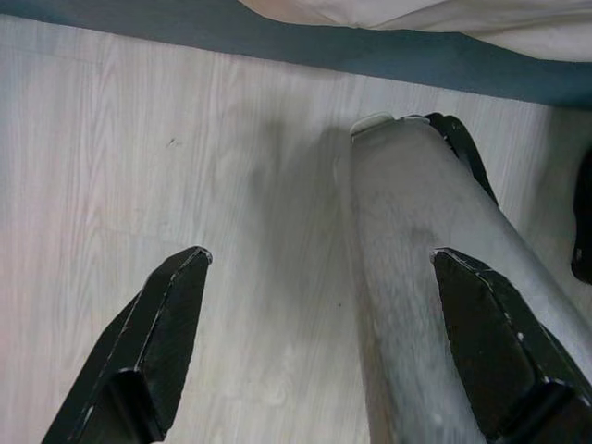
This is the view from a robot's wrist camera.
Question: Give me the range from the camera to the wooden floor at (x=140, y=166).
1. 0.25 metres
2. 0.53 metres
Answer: 2. 0.53 metres

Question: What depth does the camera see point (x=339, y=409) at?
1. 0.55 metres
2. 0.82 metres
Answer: 1. 0.55 metres

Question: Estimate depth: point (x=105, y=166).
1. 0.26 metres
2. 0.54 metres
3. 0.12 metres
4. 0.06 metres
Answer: 2. 0.54 metres

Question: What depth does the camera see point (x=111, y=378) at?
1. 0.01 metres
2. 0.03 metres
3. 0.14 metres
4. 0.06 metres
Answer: 4. 0.06 metres

